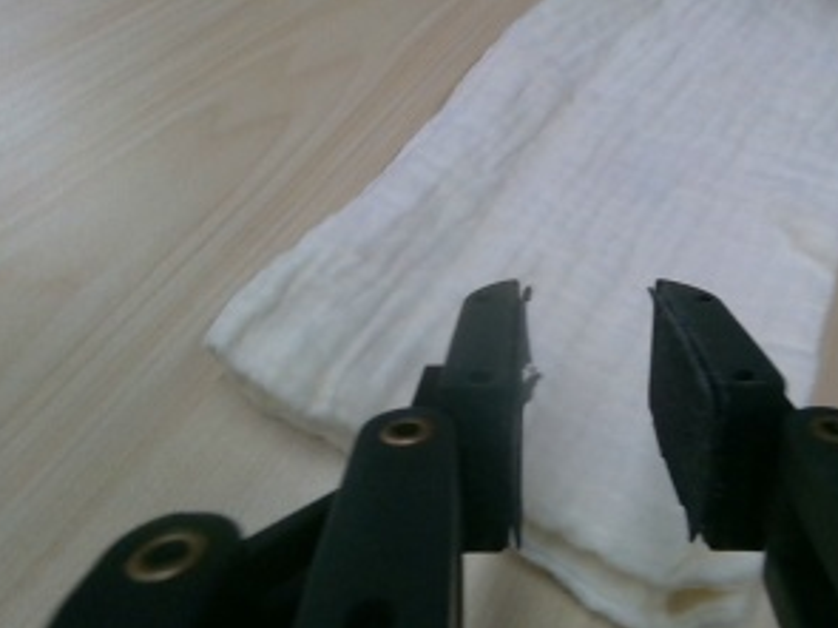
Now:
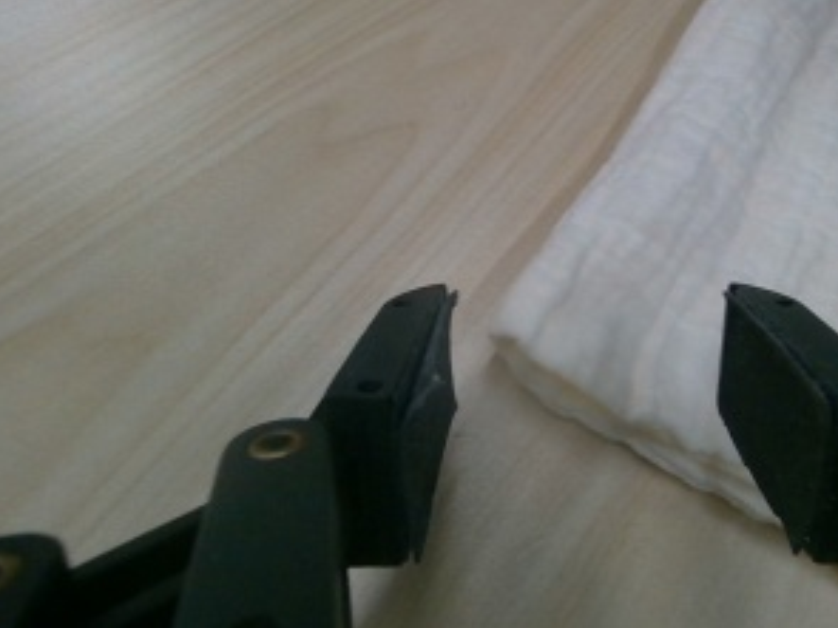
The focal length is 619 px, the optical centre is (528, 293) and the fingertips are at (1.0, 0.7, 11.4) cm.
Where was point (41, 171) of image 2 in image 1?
out of view
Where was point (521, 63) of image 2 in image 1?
[374, 64]
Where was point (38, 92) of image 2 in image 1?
out of view
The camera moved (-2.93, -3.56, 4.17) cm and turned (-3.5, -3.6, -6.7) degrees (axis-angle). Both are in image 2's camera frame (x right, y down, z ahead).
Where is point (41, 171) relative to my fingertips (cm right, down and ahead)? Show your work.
In image 1: out of view, so can't triangulate
Depth ≈ 14.1 cm
Right of the camera ≈ -11.3 cm
Down from the camera ≈ -2.8 cm
From the fingertips = (right, down, depth) - fingertips = (-11.3, -2.8, 14.1) - (1.0, 0.7, 11.4) = (-12.3, -3.5, 2.7) cm
Between the fingers? no
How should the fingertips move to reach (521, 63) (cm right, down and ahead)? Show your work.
In image 1: (374, 64)
Lens distortion: small
Corrected for the turn = (374, 64) rotated by (3.5, 3.6, 6.7) degrees = (441, 9)
Shift in x = 441 - 521 = -80 px
Pixels from centre = 441 - 528 = -87 px
Depth = (focal length × move right - pixels from centre × move ahead) / shift = (619 × (-2.93) - (-87) × 4.17) / (-80) = (-1813.67 - (-362.79)) / (-80) = -1450.88 / (-80) = 18.1 cm
Right of the camera = (x - centre x) × depth / focal length = (521 - 528) × 18.1 / 619 = -0.2 cm
Down from the camera = (y - centre y) × depth / focal length = (63 - 293) × 18.1 / 619 = -6.7 cm
From the fingertips = (right, down, depth) - fingertips = (-0.2, -6.7, 18.1) - (1.0, 0.7, 11.4) = (-1.2, -7.4, 6.7) cm
Between the fingers? no
